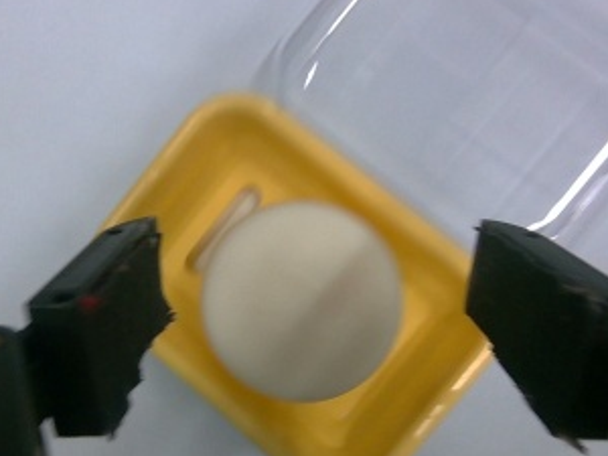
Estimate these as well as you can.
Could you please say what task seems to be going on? Possibly picking up or placing a round, pale object.
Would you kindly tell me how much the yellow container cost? Sorry, the photo can't show that.
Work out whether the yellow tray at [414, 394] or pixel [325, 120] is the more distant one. Pixel [325, 120] is more distant.
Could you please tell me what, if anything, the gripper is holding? Nothing appears to be held.
